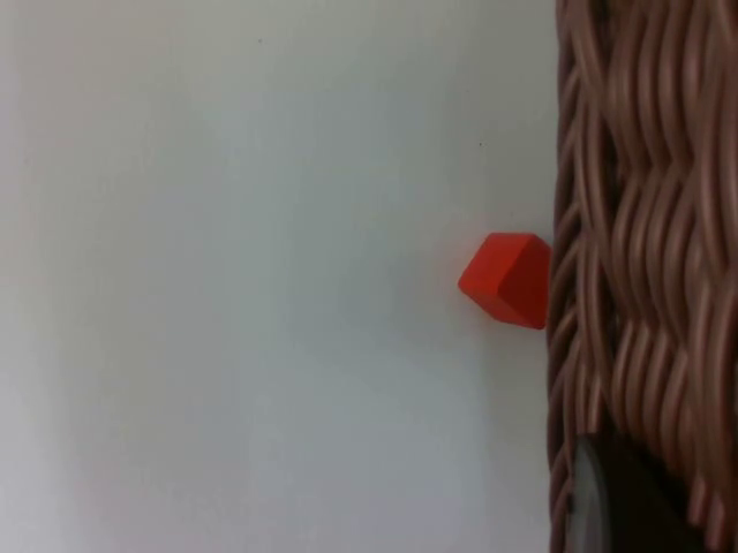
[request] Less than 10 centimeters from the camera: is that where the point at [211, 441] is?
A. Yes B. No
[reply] B. No
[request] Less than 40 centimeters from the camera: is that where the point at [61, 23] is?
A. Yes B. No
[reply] A. Yes
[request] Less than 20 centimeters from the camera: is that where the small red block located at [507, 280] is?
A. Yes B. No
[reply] B. No
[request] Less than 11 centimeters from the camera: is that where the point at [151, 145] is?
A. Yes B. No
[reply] B. No
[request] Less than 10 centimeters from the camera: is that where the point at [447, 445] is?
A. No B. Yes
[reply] A. No
